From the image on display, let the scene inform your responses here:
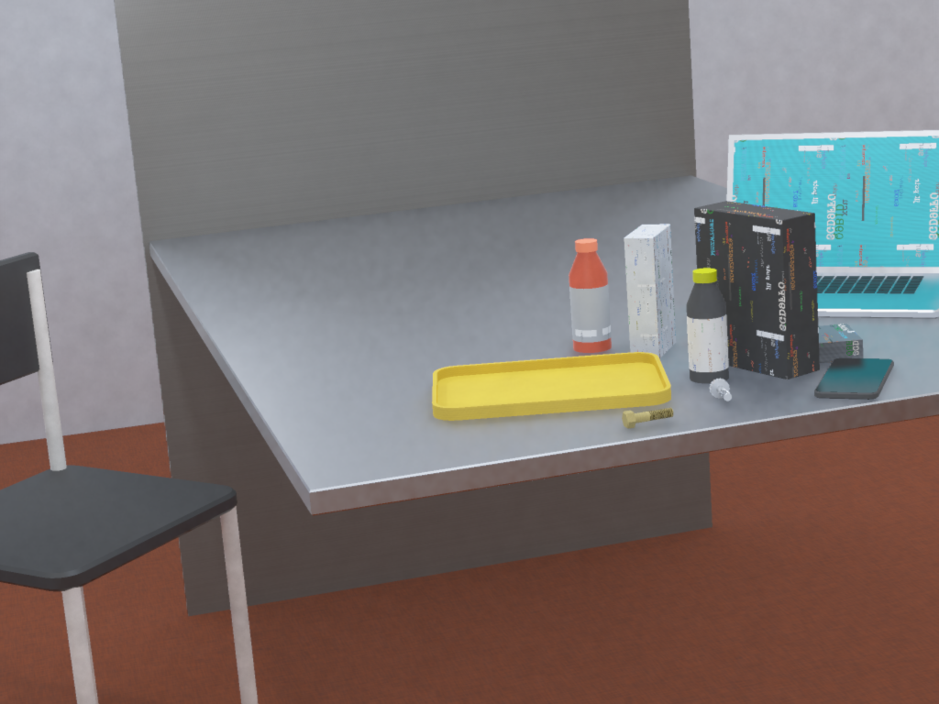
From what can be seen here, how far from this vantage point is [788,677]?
3363 millimetres

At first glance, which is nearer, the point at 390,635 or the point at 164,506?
the point at 164,506

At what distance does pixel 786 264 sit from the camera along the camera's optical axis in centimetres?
234.9

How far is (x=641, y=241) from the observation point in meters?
2.491

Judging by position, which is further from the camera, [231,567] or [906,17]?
[906,17]

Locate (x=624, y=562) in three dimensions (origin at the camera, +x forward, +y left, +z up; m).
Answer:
(3.973, -0.328, -0.444)

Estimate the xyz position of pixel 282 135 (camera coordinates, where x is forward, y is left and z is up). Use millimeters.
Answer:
(3694, 366, 425)

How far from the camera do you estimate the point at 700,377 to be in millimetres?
2397

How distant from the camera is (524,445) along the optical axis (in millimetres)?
2196

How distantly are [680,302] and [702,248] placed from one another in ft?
1.240

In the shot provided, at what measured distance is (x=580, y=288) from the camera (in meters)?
2.568

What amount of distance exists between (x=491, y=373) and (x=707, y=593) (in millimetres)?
1415

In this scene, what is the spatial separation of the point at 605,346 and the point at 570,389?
7.92 inches

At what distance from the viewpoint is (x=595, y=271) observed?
2564 millimetres

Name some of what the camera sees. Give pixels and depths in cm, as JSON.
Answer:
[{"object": "laptop", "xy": [855, 212], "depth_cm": 289.4}]

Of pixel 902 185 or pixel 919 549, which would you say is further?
pixel 919 549

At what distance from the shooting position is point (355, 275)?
3.209 metres

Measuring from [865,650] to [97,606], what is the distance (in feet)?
5.206
